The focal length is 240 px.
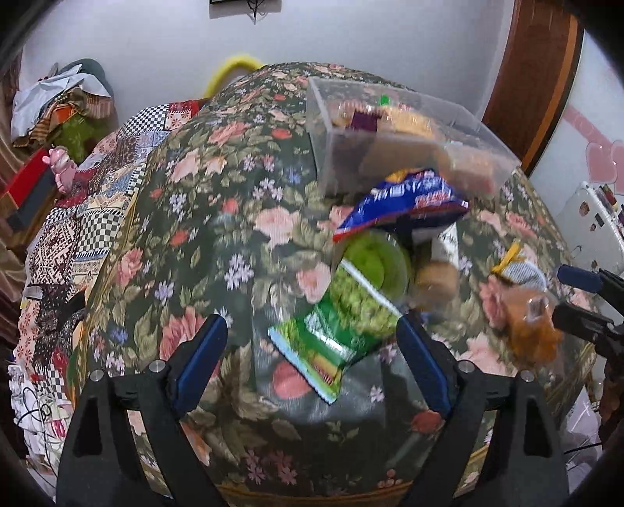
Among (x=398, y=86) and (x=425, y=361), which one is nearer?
(x=425, y=361)

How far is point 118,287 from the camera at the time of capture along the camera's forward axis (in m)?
0.198

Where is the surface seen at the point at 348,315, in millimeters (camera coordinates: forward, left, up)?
(135, -20, -37)

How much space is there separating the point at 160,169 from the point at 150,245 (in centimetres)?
14.1

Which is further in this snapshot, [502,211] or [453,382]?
[502,211]

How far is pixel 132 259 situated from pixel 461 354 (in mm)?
337

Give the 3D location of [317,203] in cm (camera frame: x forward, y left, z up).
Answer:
(22.6, -0.5, 4.6)

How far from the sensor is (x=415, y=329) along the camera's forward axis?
0.092 meters

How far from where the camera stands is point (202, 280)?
0.542 feet

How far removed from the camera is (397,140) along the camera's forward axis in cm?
17.8

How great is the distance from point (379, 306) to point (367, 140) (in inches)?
5.12

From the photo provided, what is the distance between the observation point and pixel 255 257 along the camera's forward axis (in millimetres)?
179

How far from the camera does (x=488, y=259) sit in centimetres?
19.4

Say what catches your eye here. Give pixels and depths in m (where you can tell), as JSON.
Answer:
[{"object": "green lid", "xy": [382, 261], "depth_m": 0.153}, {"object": "quilt-covered bed", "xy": [78, 218]}, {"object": "green snack bag", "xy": [343, 324], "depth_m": 0.132}, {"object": "blue bag", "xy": [406, 199], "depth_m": 0.144}, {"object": "clear plastic box", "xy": [394, 133]}, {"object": "dark floral cloth", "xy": [218, 218], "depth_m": 0.201}]

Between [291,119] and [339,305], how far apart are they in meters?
0.365

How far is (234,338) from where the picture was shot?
141 mm

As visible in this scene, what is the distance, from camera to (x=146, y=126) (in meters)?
0.665

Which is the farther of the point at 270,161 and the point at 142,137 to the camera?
the point at 142,137
